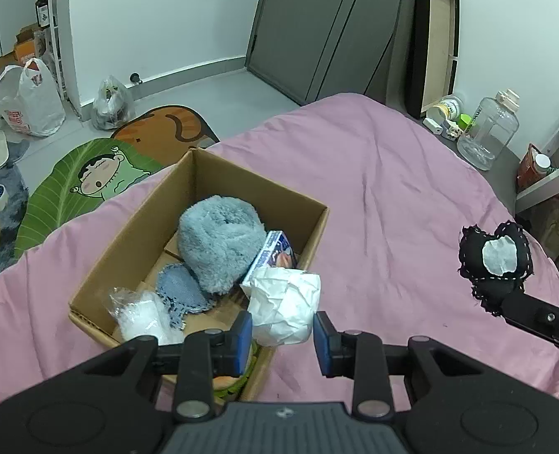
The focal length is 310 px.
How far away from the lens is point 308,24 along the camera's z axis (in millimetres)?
1179

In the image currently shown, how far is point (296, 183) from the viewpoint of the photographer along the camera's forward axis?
1.439ft

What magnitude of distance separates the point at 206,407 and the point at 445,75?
3.711 ft

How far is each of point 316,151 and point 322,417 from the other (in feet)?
1.514

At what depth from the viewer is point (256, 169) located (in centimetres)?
43.5

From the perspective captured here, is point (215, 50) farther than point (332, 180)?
Yes

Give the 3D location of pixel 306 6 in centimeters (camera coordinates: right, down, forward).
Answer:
(11.5, -99.7, 112.7)

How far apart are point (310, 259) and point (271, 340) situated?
12.2 centimetres

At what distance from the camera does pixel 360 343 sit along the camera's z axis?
0.306 feet

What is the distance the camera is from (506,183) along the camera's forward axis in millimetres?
683

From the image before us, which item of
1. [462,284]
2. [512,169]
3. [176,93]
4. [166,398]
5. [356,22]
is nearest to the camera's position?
[166,398]

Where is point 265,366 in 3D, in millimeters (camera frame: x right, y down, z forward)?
(-10, 98, 203)

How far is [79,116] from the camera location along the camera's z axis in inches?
41.65

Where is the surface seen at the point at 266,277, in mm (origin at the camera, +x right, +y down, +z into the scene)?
(-6, 24, 150)

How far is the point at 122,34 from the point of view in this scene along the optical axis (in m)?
0.931

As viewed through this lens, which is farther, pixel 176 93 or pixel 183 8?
pixel 176 93

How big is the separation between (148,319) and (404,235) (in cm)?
35.1

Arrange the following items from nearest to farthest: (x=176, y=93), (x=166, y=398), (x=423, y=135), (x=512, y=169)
1. (x=166, y=398)
2. (x=423, y=135)
3. (x=512, y=169)
4. (x=176, y=93)

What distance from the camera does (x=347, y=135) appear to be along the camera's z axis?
0.521m

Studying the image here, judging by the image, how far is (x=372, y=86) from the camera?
3.746ft

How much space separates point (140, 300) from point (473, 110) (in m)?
1.143

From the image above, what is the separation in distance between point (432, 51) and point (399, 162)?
1.523ft

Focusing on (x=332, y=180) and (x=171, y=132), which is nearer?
(x=332, y=180)
